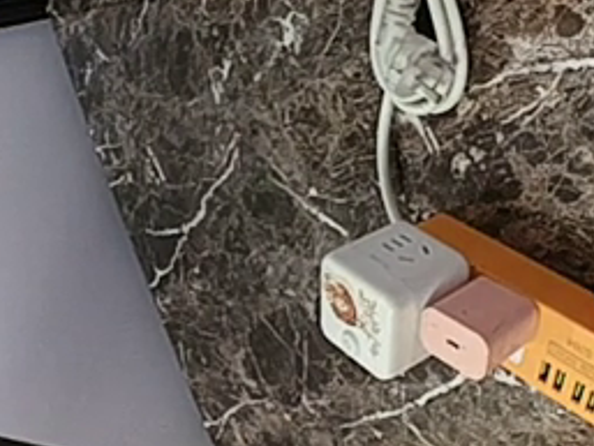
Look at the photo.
Operator: If the plug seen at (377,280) drifted to the right in the image and the pink charger didn't move, would the two get closer horizontally?
Robot: Yes
Operator: To push the plug toward the pink charger, should I put my hand on the right or left side of the plug, as seen from the camera?
Robot: Left
